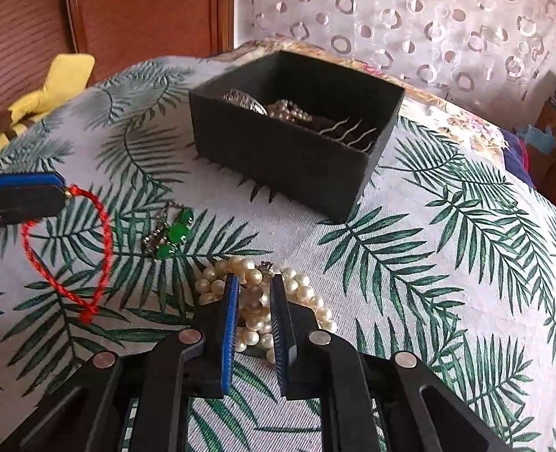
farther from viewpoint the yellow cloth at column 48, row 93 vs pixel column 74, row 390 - the yellow cloth at column 48, row 93
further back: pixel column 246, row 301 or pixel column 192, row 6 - pixel column 192, row 6
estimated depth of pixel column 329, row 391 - 0.060 m
